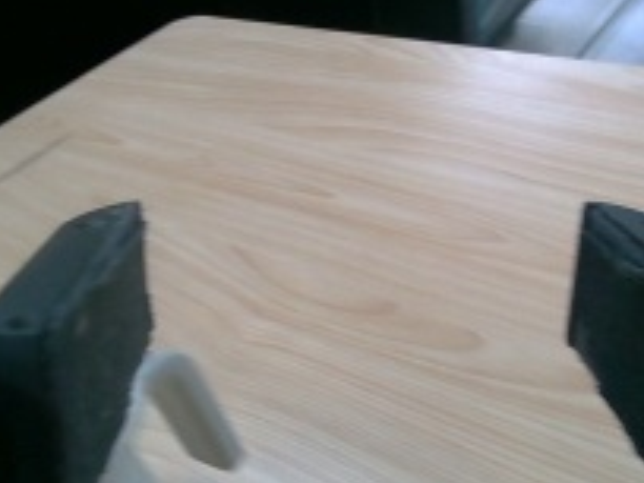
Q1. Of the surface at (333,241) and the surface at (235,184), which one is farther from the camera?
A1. the surface at (235,184)

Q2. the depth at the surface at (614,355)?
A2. ~3.5 inches

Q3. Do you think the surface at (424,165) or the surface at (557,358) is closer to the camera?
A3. the surface at (557,358)

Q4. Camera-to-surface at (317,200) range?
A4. ~15.1 inches

